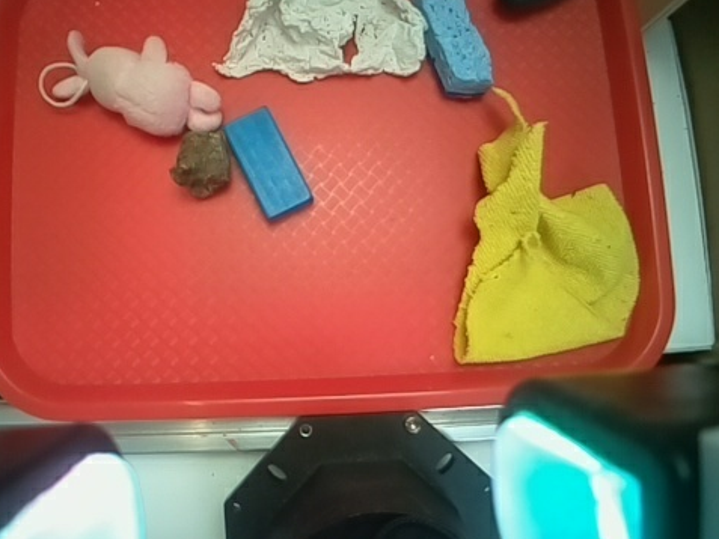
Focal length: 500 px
Tell me the distance from the viewpoint to pixel (131, 70). Answer in centimeters.
26.8 centimeters
What's the distance from my viewpoint to pixel (455, 0) (centimeters)?
31.5 centimeters
the depth at pixel (558, 122) (centimeters)?
33.1 centimeters
How far away does pixel (208, 187) sit from the point where this was shot (centimeters)?
28.4 centimeters
What's the z-distance of pixel (100, 253) from the camera (centimeters)?
28.4 centimeters
